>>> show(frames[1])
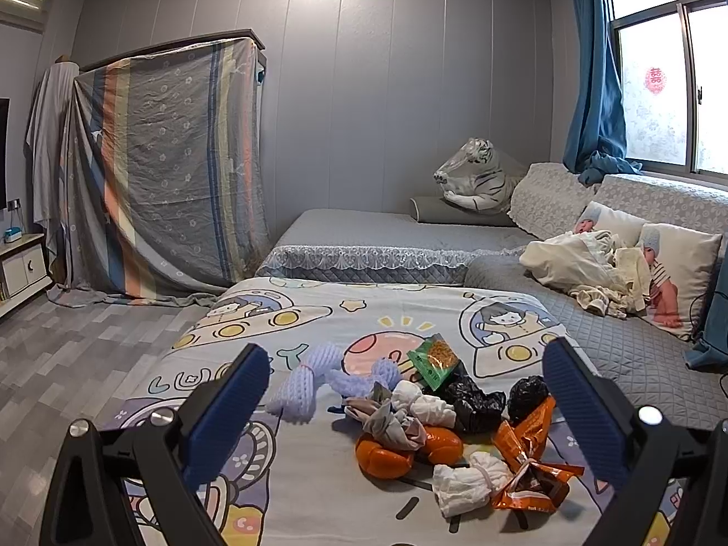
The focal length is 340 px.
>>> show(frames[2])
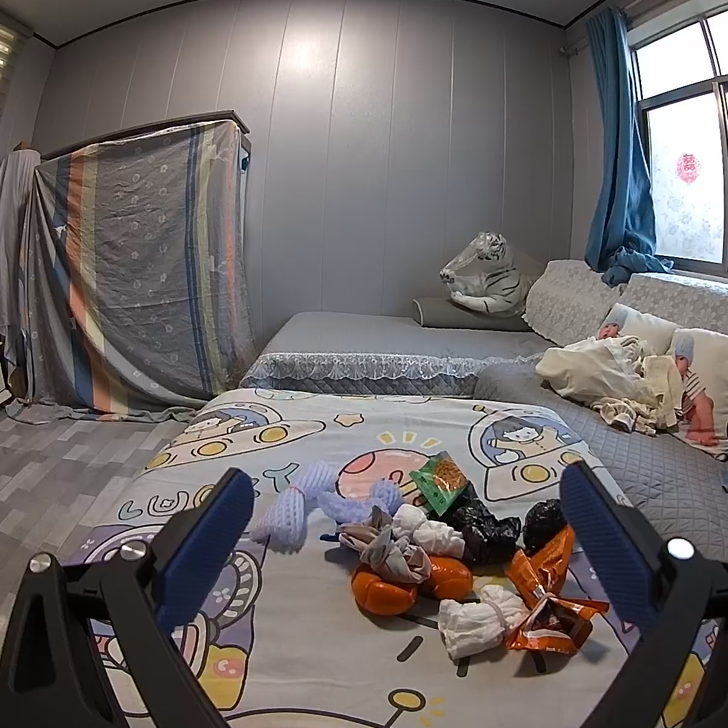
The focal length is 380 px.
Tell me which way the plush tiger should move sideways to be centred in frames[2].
left
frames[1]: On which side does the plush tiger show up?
right
